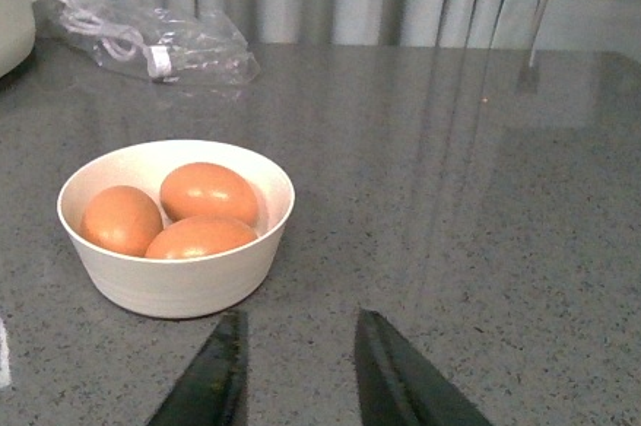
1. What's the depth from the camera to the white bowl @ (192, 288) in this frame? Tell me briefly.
Roughly 26.3 cm from the viewpoint.
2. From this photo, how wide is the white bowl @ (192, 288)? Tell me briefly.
10.6 cm wide.
